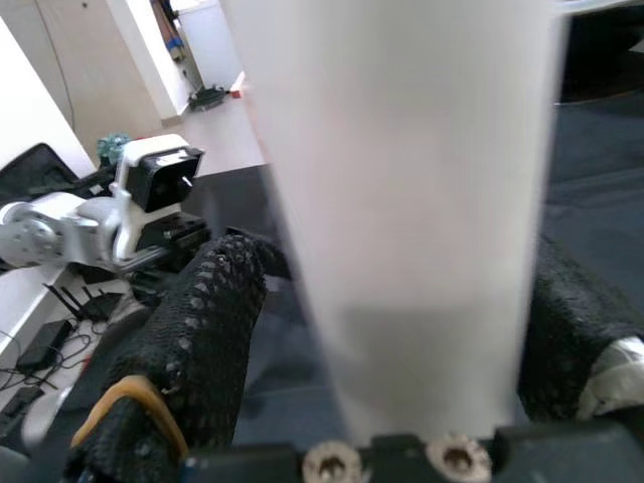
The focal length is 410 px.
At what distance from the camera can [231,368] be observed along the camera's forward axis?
2.76 inches

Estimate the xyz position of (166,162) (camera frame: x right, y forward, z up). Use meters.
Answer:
(-0.106, 0.265, 0.050)

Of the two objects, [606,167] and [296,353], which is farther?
[606,167]

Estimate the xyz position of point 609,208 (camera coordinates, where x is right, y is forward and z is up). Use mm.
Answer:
(252, 365, 26)

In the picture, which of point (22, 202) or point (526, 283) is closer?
point (526, 283)

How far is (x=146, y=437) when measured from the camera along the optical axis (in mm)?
60

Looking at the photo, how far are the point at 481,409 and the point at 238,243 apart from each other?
2.27 inches

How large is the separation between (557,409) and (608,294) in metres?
0.02

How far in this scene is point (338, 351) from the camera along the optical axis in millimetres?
73

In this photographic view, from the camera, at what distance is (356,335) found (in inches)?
2.68

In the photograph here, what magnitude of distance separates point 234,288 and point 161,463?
0.03 m

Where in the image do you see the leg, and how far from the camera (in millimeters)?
(403, 200), 59 millimeters

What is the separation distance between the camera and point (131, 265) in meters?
0.32

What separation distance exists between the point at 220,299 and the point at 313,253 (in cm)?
2.1

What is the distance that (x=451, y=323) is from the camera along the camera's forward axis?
0.203 feet

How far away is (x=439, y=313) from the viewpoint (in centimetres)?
6.1

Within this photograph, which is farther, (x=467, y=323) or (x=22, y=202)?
(x=22, y=202)

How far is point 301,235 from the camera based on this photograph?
6.4cm
